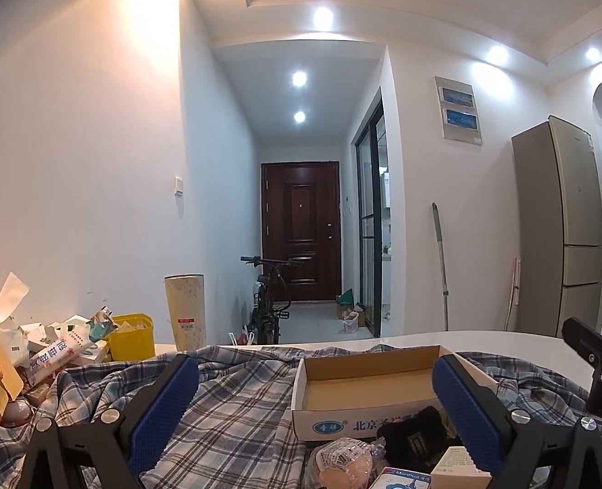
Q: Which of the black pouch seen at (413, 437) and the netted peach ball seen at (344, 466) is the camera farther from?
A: The black pouch
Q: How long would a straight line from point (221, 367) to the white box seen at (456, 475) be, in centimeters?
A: 39.0 centimeters
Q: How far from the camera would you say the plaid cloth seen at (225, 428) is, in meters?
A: 0.283 meters
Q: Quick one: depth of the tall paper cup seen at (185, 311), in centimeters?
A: 50.3 centimeters
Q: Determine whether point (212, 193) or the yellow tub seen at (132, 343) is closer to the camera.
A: The yellow tub seen at (132, 343)
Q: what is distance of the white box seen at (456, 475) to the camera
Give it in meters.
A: 0.127 meters
